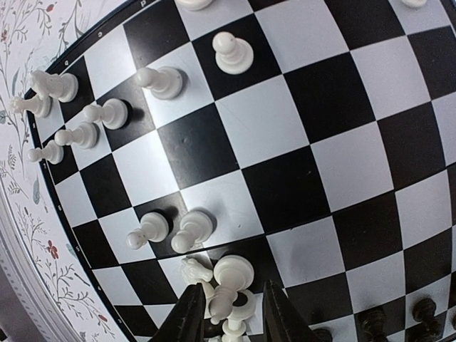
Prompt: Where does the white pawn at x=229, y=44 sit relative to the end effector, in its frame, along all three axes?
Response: You'd move 0.001 meters to the left, 0.093 meters up and 0.024 meters forward.

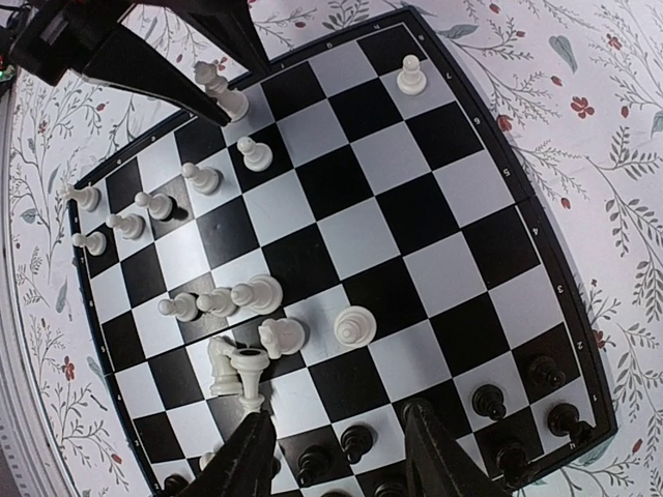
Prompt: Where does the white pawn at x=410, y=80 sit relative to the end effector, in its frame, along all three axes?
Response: You'd move 0.040 meters to the right, 0.094 meters up and 0.127 meters forward.

